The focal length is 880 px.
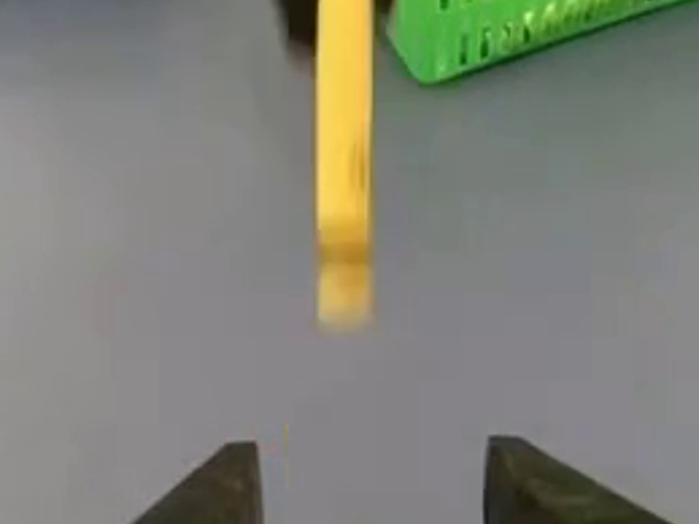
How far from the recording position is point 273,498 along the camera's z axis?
20.6 cm

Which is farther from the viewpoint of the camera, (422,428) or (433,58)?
(433,58)

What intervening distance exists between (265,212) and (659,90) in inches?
4.91

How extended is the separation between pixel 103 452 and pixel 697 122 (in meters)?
0.192

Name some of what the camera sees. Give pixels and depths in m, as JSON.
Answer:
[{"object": "held crayon", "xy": [344, 93], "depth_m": 0.134}]

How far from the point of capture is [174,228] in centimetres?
26.6

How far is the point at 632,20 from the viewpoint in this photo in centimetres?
30.1

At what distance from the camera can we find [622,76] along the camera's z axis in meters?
0.284

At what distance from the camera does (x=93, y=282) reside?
0.841ft

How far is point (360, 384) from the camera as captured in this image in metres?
0.223

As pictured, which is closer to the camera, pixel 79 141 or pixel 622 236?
pixel 622 236

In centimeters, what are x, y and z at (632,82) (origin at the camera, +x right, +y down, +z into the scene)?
(8.6, -5.4, 28.2)

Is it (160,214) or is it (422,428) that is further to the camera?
(160,214)

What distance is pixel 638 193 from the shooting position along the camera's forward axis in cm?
25.4

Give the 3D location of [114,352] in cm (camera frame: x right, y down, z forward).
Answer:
(-6.5, 2.5, 23.9)

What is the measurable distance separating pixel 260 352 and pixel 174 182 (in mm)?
74

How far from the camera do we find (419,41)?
26.9 cm

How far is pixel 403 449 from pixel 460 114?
11.7 cm
